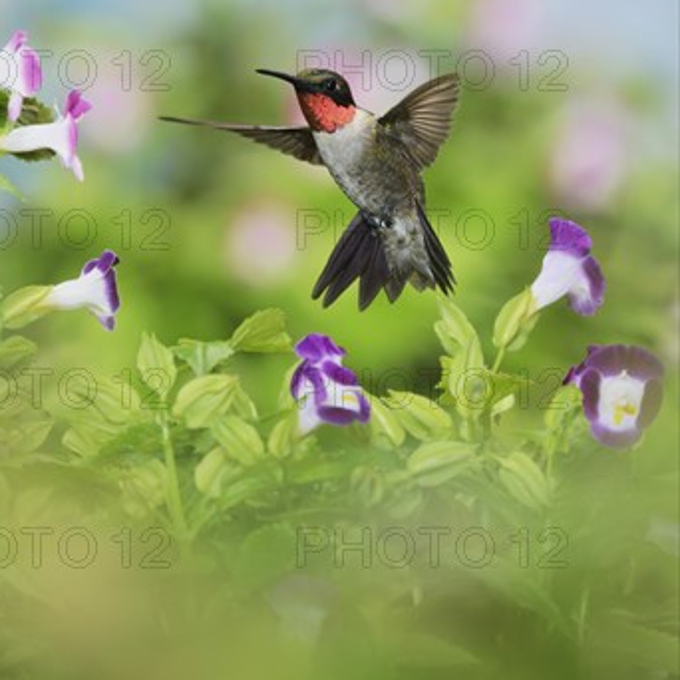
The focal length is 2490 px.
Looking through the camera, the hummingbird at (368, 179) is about 81.2cm away.
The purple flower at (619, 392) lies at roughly 70.0cm from the camera.
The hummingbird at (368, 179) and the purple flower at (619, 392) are 14.6cm apart.
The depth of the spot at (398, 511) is 68.1cm.
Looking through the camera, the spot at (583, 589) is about 68.2cm away.
